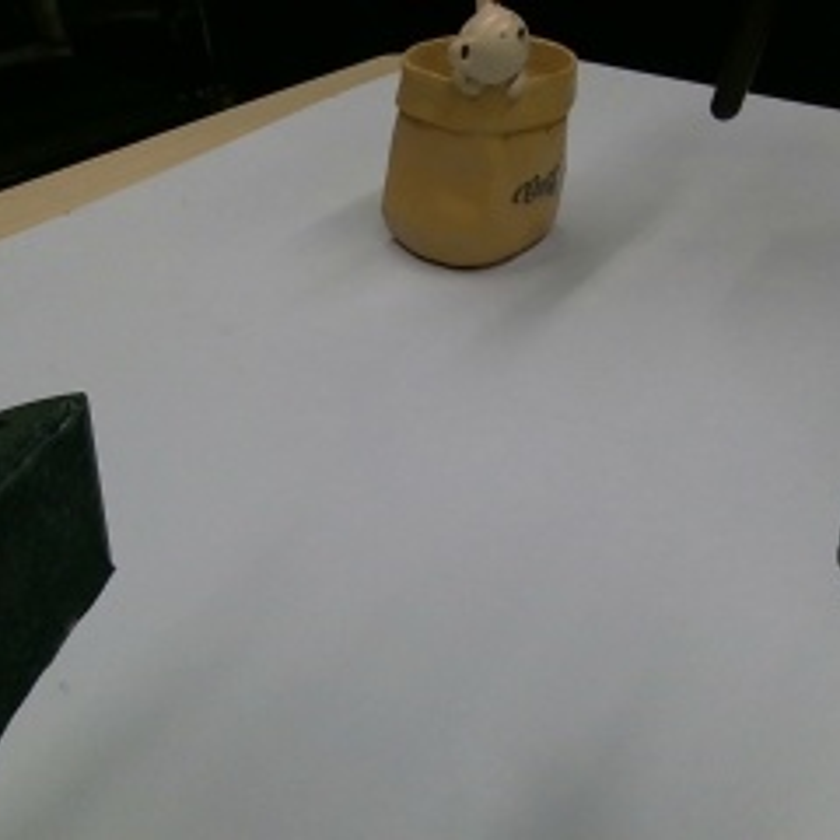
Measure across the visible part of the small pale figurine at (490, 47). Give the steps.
Actual size ~ 2.7 cm
Edge pixels: (453, 45), (526, 50)
Apparent size = sqrt((526 - 453)**2 + (50 - 45)**2) = 73 px
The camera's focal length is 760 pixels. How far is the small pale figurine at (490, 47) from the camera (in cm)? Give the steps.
Depth = focal length * actual size / apparent size = 760 * 2.7 / 73 = 28.1 cm
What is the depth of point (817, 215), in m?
0.380
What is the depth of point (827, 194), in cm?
40.0
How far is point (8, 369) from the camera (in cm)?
28.0
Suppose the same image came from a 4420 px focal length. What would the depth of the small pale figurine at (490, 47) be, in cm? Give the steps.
Depth = focal length * actual size / apparent size = 4420 * 2.7 / 73 = 163.5 cm
